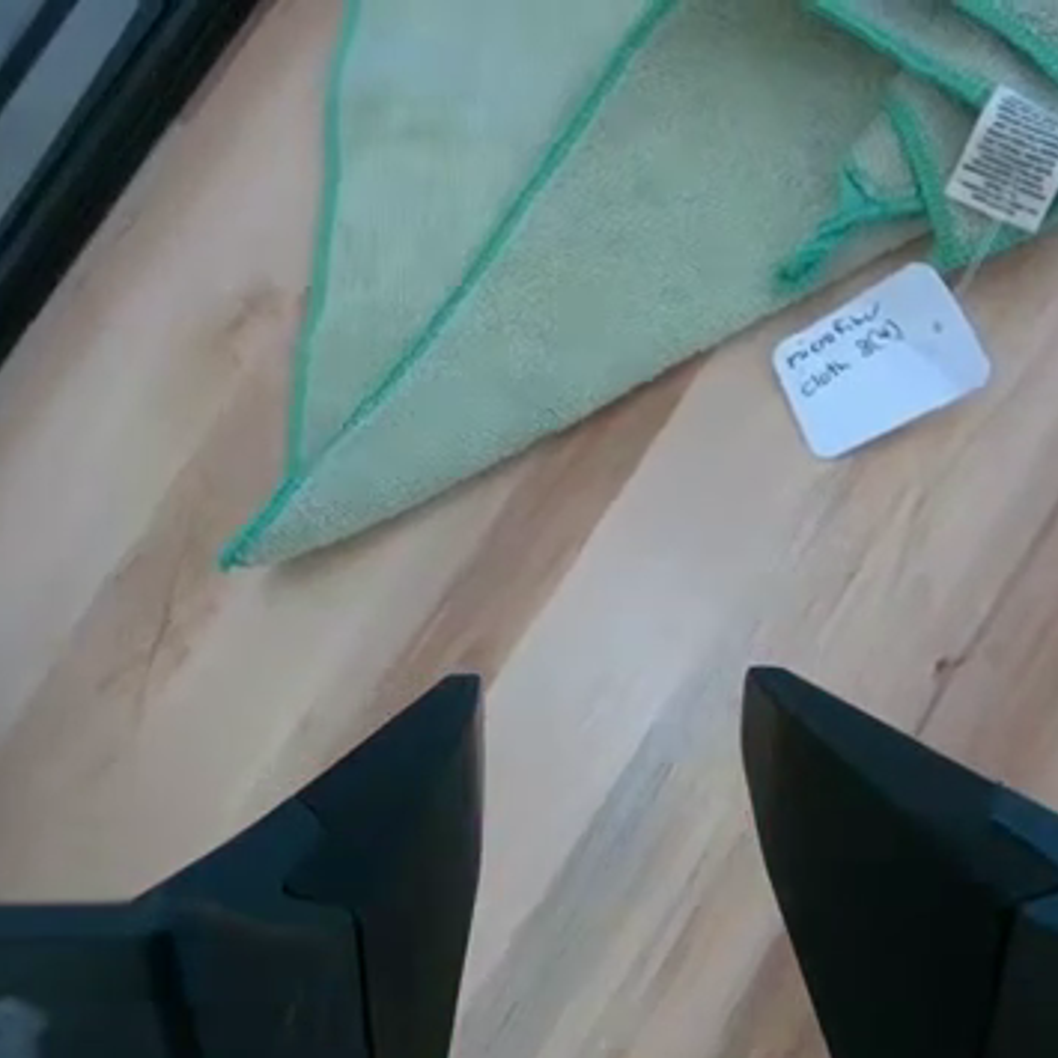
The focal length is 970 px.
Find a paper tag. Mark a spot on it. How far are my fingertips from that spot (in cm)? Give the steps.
Where the fingertips would meet: pixel (608, 716), depth ≈ 11.0 cm
Paper tag: pixel (883, 359), depth ≈ 26.0 cm
Ahead = object depth − fingertip depth = 26.0 − 11.0 = 15.0 cm
Right of the fingertips ≈ 8.9 cm
Down from the fingertips ≈ -7.0 cm
Straight-line distance = √(ahead² + right² + down²) = √(15.0² + 8.9² + (-7.0)²) = 18.8 cm
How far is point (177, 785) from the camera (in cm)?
29.2
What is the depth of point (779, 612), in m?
0.254
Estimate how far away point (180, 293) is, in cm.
33.7
